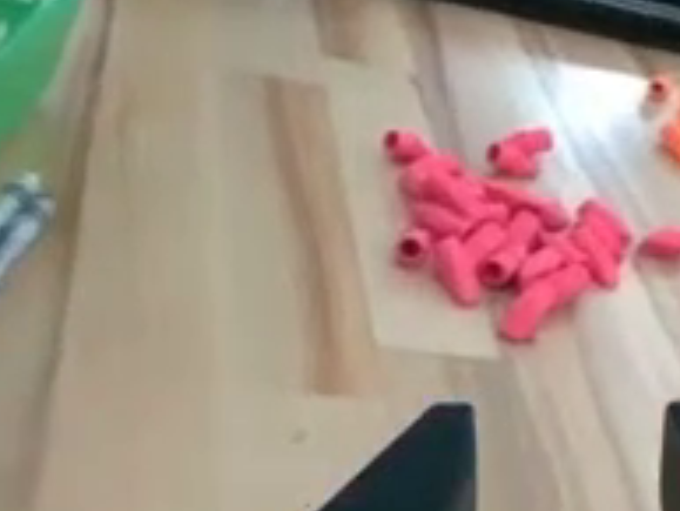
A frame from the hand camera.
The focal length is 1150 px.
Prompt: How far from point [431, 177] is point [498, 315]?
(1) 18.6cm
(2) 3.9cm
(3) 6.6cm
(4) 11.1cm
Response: 3

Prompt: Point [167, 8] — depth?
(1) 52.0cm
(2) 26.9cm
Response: 1

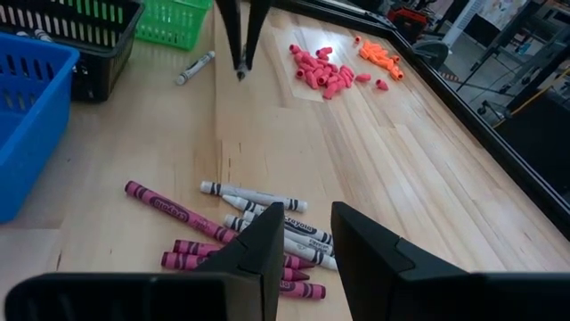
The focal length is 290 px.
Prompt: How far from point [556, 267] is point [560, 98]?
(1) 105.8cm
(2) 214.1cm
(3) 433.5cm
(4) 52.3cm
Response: 2

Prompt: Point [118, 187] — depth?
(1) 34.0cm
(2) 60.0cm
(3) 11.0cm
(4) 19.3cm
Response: 4

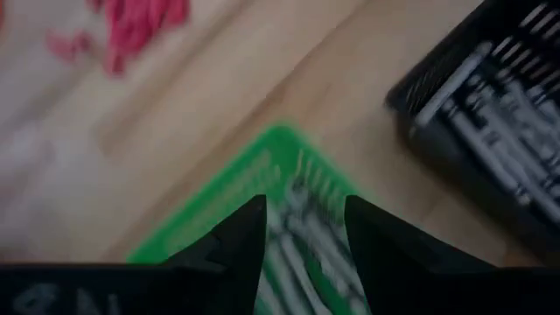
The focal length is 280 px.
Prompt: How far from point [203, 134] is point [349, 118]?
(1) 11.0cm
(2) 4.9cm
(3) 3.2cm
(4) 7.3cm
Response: 1

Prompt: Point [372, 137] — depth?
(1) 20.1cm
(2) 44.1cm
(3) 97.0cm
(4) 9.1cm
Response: 1

